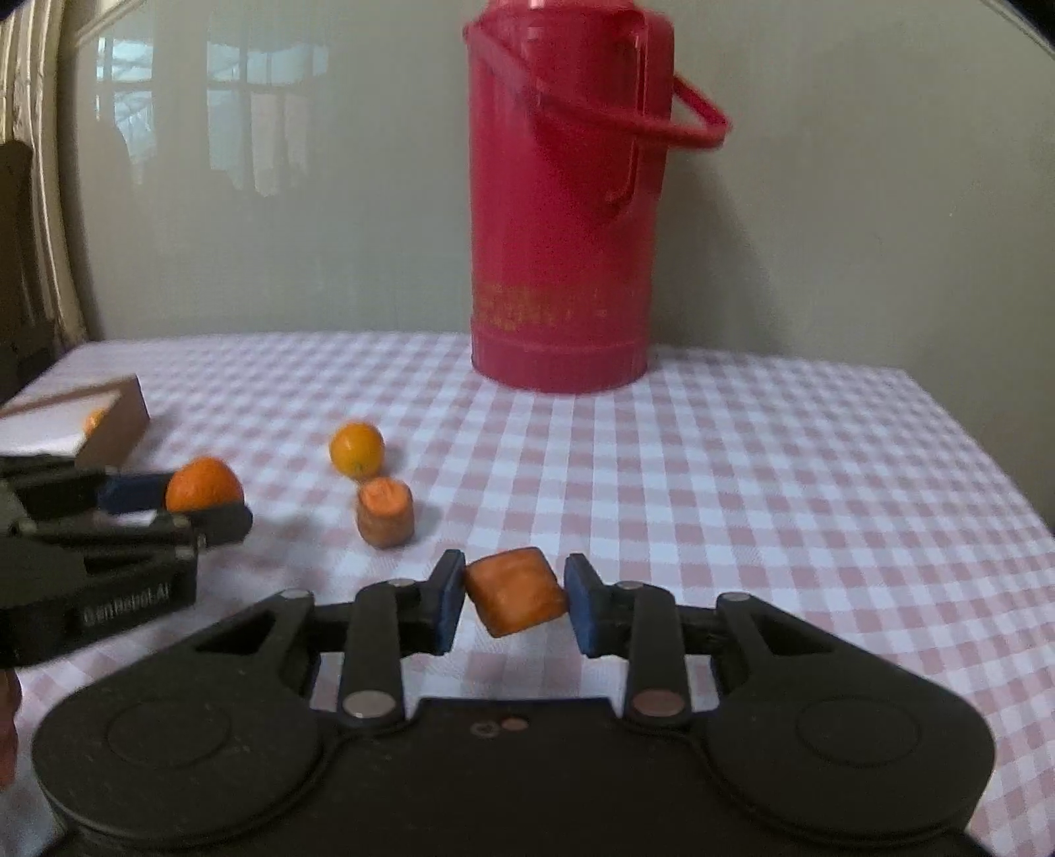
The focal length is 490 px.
Question: Figure out whether the carrot stub at (514,591) or the tall red thermos flask is nearer the camera. Return JSON.
Answer: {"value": "carrot stub"}

Question: I'd like to know the width of the carrot stub at (514,591). [centimetres] Round it. Return JSON.
Answer: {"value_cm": 2}

